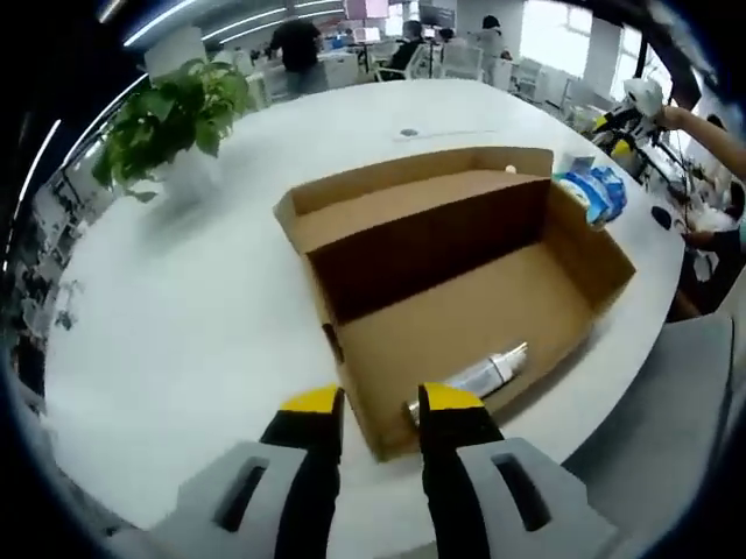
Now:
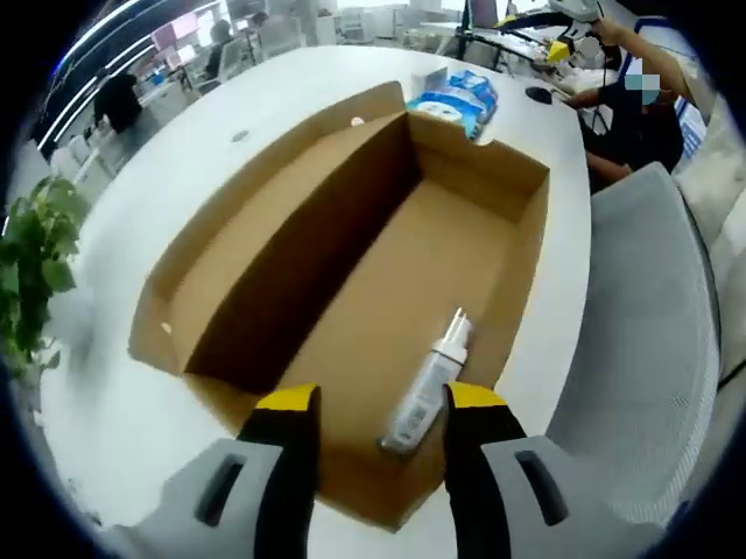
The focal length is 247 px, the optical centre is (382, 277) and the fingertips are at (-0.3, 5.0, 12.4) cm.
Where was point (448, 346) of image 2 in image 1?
[502, 363]
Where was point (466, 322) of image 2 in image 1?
[523, 354]
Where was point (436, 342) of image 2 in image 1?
[495, 355]
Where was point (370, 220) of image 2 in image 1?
[482, 250]
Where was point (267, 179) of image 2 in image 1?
[421, 178]
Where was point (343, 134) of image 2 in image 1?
[495, 174]
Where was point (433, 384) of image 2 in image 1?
[475, 383]
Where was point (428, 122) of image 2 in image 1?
[563, 196]
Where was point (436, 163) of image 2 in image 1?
[554, 231]
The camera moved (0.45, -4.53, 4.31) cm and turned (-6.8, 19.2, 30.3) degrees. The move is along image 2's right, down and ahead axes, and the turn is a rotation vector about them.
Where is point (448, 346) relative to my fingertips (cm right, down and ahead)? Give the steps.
Match in image 1: (502, 363)
Lens distortion: large, but it mostly cancels out here
Without the rotation = (502, 363) rotated by (6.8, -19.2, -30.3) degrees = (429, 282)
Shift in y = 282 − 346 = -64 px
Pixels from centre = 282 − 277 = 5 px
Depth = (focal length × move down − pixels from centre × move ahead) ÷ shift = (247 × (-4.53) − 5 × 4.31) ÷ (-64) = (-1118.91 − 21.55) ÷ (-64) = -1140.46 ÷ (-64) = 17.8 cm
Right of the camera ≈ 5.0 cm
Down from the camera ≈ 5.3 cm
Offset = (right, down, depth) − fingertips = (5.0, 5.3, 17.8) − (-0.3, 5.0, 12.4) = (5.3, 0.3, 5.4) cm
Between the fingers? no
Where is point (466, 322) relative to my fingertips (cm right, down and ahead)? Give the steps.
Match in image 1: (523, 354)
Lens distortion: large, but it mostly cancels out here
Without the rotation = (523, 354) rotated by (6.8, -19.2, -30.3) degrees = (439, 266)
Shift in y = 266 − 322 = -56 px
Pixels from centre = 266 − 277 = -11 px
Depth = (focal length × move down − pixels from centre × move ahead) ÷ shift = (247 × (-4.53) − (-11) × 4.31) ÷ (-56) = (-1118.91 − (-47.41)) ÷ (-56) = -1071.5 ÷ (-56) = 19.1 cm
Right of the camera ≈ 6.9 cm
Down from the camera ≈ 3.6 cm
Offset = (right, down, depth) − fingertips = (6.9, 3.6, 19.1) − (-0.3, 5.0, 12.4) = (7.2, -1.4, 6.7) cm
Between the fingers? no
